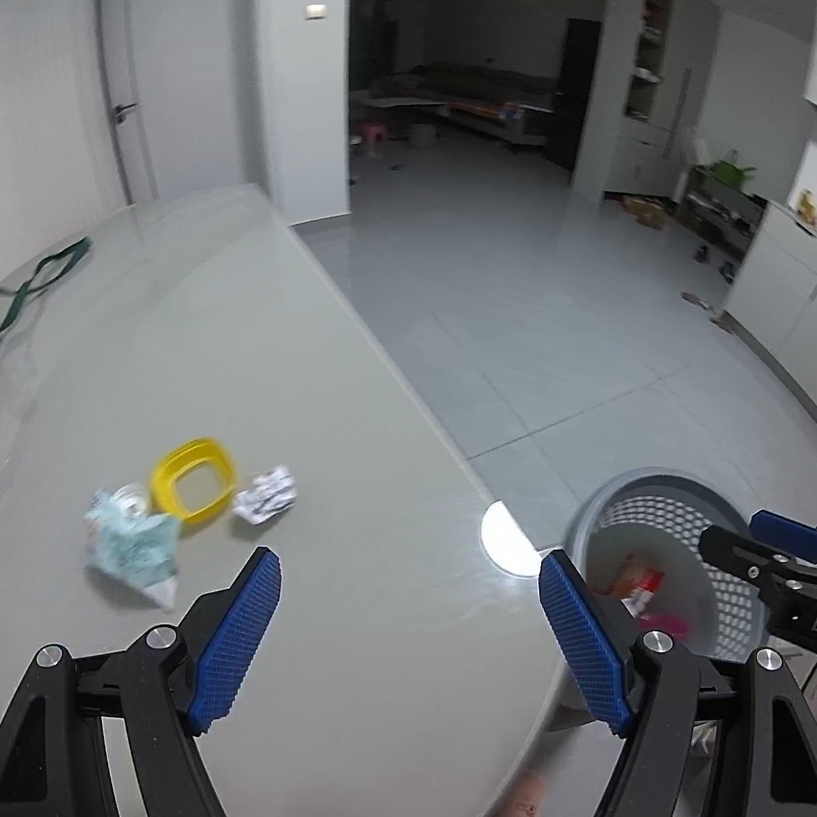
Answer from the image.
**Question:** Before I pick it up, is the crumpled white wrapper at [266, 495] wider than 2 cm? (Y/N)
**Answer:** Y.

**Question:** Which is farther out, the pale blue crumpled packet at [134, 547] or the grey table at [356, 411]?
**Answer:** grey table

